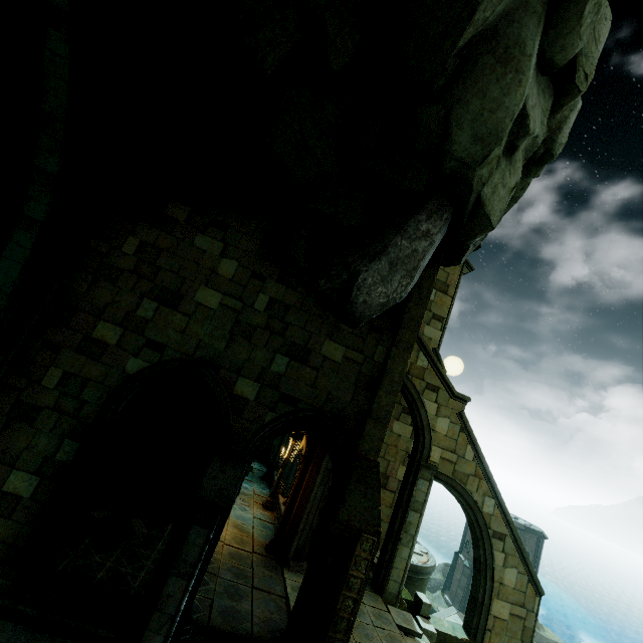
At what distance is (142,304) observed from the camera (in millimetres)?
7250

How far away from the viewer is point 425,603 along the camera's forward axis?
11.5 m

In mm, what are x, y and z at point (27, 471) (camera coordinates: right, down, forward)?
(-5777, 2953, 6320)

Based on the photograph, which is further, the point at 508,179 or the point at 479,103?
the point at 508,179

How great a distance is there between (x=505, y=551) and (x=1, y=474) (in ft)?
50.4

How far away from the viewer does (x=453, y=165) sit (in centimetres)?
717

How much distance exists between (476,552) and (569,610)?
303 ft

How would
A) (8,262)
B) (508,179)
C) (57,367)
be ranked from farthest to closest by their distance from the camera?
1. (508,179)
2. (57,367)
3. (8,262)

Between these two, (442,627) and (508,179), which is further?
(442,627)

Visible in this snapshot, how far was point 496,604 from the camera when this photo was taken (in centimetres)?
1161

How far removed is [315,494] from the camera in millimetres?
11039

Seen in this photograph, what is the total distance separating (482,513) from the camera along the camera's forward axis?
39.6 feet

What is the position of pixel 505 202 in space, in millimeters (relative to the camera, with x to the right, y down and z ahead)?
(4874, -3148, 8500)

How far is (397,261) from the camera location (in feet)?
25.0

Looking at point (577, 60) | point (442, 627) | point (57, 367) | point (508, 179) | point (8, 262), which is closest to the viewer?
point (8, 262)

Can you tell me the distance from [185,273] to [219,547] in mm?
8557

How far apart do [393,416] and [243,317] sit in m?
11.4

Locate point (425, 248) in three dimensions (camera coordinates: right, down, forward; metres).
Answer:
(2.52, -1.77, 7.80)

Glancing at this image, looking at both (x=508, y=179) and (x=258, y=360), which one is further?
(x=508, y=179)

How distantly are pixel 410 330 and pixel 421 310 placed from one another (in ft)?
2.03

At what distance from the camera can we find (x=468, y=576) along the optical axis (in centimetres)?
3203

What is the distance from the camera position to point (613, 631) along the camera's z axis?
245ft

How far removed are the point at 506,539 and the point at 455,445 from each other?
389 cm
